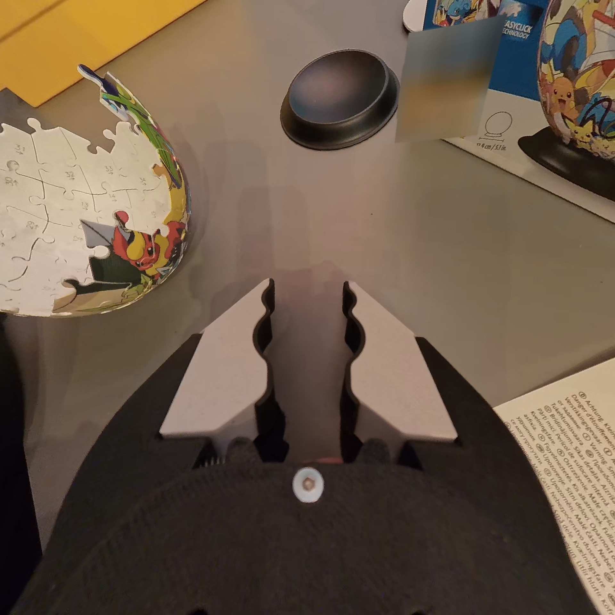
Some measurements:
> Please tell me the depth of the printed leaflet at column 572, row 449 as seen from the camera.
11.4cm
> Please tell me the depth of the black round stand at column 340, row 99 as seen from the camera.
18.6cm
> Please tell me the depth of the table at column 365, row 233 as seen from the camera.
16.6cm
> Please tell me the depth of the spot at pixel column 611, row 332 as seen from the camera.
12.3cm
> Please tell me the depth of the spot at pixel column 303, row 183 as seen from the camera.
18.8cm
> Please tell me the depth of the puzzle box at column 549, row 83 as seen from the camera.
11.4cm
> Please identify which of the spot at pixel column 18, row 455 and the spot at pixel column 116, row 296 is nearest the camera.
The spot at pixel column 116, row 296
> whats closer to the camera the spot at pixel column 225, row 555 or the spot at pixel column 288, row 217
The spot at pixel column 225, row 555
